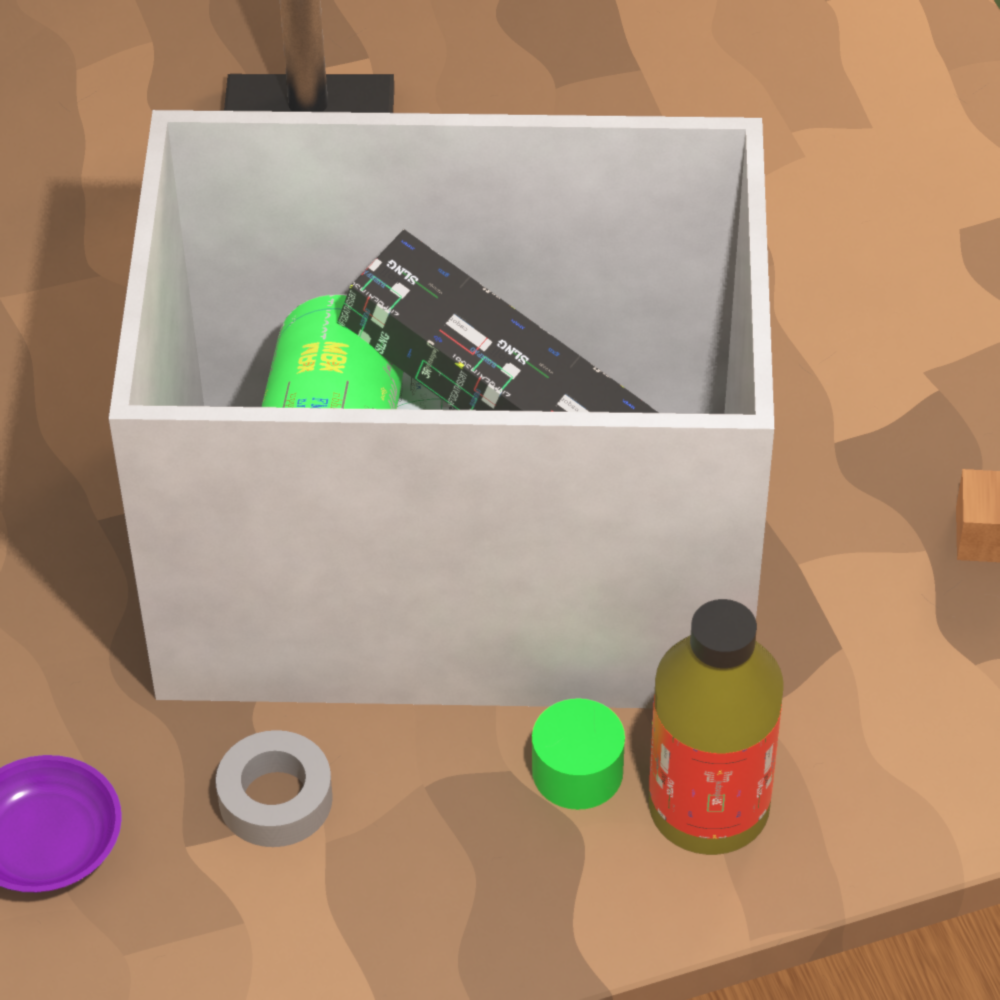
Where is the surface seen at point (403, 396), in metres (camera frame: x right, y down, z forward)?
(-0.050, -0.053, 1.552)

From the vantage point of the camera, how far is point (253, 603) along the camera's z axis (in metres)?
1.471

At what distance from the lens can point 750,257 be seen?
142.5cm

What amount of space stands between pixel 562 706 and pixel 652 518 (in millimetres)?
132

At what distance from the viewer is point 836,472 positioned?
1.627 metres

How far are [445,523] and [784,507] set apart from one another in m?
0.263

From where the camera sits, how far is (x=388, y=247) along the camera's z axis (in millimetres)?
1496

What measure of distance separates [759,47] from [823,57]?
39mm

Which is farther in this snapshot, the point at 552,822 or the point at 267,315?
the point at 267,315

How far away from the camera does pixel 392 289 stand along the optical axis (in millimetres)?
1484

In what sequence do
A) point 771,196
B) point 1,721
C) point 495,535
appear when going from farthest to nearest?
point 771,196, point 1,721, point 495,535

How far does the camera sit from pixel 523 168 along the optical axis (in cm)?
150.4

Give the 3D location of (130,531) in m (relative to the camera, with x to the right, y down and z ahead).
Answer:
(-0.175, 0.015, 1.429)

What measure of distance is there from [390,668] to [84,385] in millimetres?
279

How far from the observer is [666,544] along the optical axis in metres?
1.426

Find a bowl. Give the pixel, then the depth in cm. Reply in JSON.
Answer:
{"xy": [54, 822], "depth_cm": 148.6}

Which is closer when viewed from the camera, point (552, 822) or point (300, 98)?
point (552, 822)

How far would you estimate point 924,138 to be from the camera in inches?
70.35

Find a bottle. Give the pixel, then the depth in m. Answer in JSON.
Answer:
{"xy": [715, 733], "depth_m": 1.396}
